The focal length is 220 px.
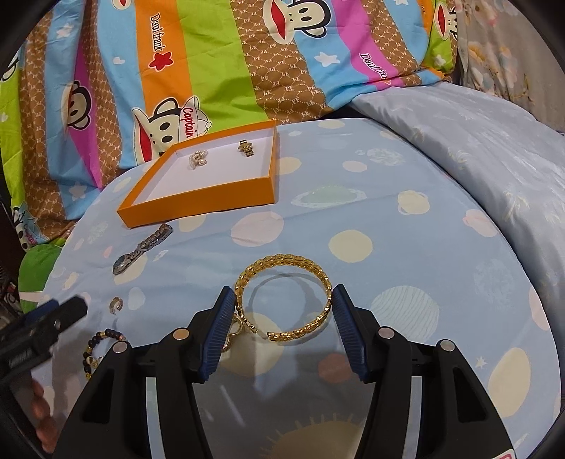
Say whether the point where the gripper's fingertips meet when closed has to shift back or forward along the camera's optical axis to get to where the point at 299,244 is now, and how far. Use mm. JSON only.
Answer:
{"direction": "forward", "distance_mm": 50}

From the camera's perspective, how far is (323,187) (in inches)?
8.92

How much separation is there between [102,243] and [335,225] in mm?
315

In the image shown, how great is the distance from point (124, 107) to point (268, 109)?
1.276ft

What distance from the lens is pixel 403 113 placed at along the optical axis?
28.6cm

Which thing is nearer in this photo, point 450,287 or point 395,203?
point 450,287

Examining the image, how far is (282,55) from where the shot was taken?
40.5 centimetres

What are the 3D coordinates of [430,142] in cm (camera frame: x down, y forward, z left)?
(-12.8, 22.7, -19.8)

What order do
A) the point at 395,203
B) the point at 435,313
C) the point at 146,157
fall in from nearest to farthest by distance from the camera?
the point at 435,313 < the point at 395,203 < the point at 146,157

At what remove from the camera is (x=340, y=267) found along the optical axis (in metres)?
0.158

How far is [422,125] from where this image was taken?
0.818 ft

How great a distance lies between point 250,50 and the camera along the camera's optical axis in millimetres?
393

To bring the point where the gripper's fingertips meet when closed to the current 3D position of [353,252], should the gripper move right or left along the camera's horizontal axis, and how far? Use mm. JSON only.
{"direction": "right", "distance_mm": 53}

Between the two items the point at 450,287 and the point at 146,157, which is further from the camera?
the point at 146,157

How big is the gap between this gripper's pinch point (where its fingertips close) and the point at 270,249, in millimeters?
60

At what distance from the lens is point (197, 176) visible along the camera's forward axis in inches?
11.77

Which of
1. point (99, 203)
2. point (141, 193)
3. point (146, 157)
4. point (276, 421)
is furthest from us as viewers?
point (146, 157)

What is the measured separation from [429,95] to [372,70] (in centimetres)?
16.9

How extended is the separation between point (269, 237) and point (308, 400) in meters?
0.133

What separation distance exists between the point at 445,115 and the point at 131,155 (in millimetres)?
714

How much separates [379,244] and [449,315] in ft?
0.264

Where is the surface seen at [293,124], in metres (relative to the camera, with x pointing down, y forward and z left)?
(-0.221, 0.388, -0.020)

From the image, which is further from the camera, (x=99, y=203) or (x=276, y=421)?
(x=99, y=203)

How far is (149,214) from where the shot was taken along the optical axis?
0.745 feet

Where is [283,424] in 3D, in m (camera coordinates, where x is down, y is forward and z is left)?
(0.105, 0.090, 0.001)

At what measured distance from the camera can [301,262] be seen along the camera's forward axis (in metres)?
0.142

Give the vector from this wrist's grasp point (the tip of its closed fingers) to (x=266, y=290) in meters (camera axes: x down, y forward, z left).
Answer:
(0.002, 0.026, 0.014)
